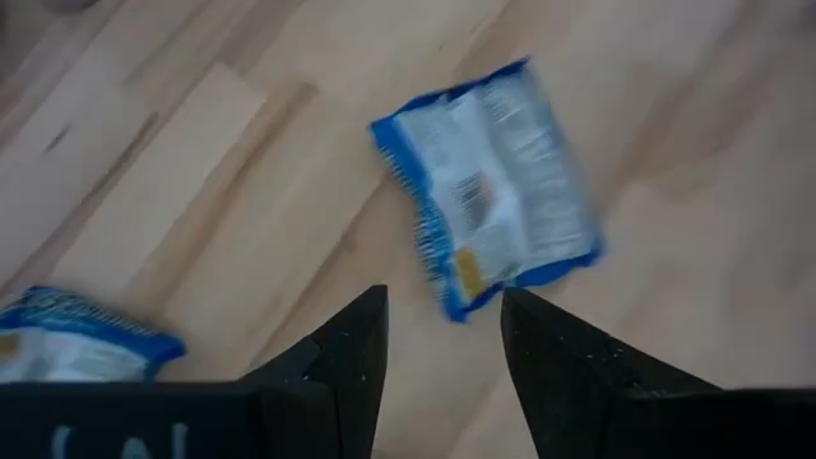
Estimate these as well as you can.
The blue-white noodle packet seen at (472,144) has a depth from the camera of 242 mm.
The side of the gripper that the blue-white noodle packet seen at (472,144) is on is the right.
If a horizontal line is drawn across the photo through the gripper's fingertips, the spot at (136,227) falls above it.
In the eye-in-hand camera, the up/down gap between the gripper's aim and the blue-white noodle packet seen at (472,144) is 22 mm up.
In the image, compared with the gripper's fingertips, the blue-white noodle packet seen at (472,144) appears higher.
